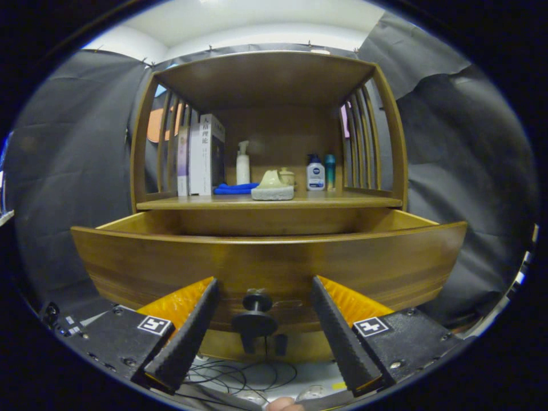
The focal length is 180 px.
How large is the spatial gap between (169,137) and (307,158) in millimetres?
459

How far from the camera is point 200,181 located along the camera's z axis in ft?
1.581

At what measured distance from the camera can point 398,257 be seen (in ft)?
0.477

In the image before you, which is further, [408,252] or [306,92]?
[306,92]

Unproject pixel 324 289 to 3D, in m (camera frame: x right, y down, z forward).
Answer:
(0.038, 0.072, 0.120)

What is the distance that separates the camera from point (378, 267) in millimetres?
146

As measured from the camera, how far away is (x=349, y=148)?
55.1cm

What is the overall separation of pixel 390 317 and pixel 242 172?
57.9 cm

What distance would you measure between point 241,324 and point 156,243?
0.108 metres

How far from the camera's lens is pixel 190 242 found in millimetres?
139

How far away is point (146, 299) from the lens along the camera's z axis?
5.80 inches

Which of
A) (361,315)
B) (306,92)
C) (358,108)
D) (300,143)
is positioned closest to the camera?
(361,315)

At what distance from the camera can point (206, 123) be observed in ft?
1.483

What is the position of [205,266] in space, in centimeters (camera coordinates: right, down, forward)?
(-5.8, 6.0, 14.2)

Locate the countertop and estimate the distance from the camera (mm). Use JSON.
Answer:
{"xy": [356, 201], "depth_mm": 298}

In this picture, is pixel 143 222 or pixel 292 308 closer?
pixel 292 308

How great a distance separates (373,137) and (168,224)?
0.549m

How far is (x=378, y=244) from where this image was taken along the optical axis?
0.142 meters
